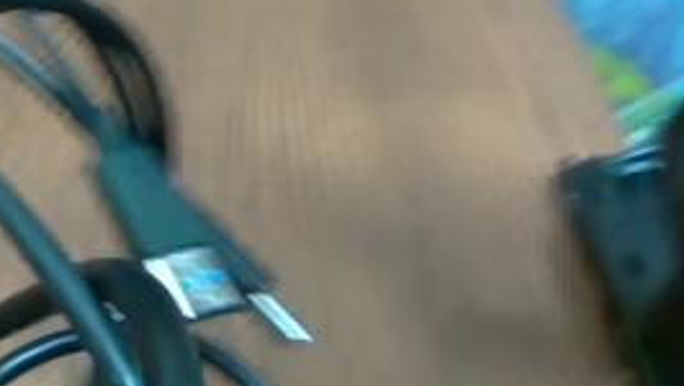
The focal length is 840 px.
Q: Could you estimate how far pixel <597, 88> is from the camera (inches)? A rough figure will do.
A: around 25 inches
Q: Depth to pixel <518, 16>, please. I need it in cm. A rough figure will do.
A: around 70 centimetres
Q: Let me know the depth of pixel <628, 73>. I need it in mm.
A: around 1037 millimetres
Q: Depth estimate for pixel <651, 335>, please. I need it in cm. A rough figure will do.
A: around 44 centimetres
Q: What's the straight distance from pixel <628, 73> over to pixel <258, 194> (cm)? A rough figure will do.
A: around 64 centimetres
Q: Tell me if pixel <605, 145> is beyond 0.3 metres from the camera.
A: yes
